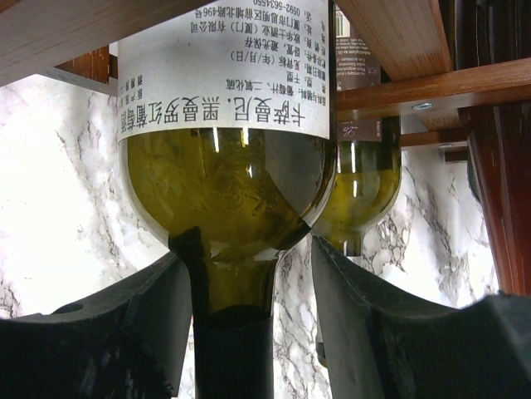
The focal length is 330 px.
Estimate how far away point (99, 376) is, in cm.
6.4
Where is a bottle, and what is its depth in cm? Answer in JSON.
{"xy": [227, 137], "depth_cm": 8.4}
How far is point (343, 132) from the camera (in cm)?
16.9
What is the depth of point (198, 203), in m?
0.091
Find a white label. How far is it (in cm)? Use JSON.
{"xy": [233, 62], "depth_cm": 8.1}
